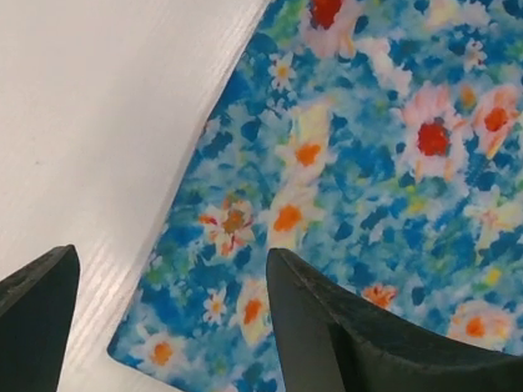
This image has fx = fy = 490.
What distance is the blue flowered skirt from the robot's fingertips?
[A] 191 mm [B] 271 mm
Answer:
A
